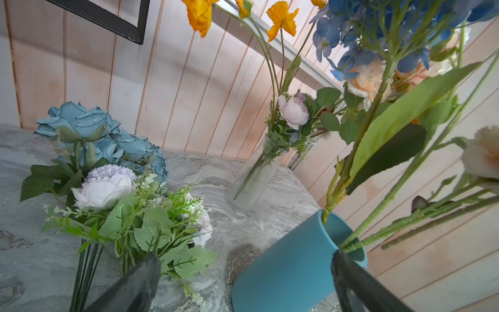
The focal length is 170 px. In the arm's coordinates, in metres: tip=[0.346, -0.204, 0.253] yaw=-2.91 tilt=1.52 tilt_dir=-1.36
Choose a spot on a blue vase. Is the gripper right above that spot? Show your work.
Blue vase: pixel (286, 281)
Going straight down, the gripper lands: below the image
Error right in the image ≈ 0.115 m
Error up in the image ≈ 0.065 m
Image right, in the arm's axes = (cos(yaw), sin(yaw)) = (cos(-2.91), sin(-2.91)) = (-0.973, -0.230)
Image up, in the arm's axes = (-sin(yaw), cos(yaw)) = (0.230, -0.973)
Move = error right × image right + error up × image up = 0.115 × (-0.973, -0.230) + 0.065 × (0.230, -0.973) = (-0.097, -0.090) m
Target = tip + move = (0.346, -0.204) + (-0.097, -0.090) = (0.249, -0.294) m
Distance to move = √((-0.097)² + (-0.090)²) = 0.132 m
Lined up (within 0.02 m)? 0.132 ≥ 0.02, so no
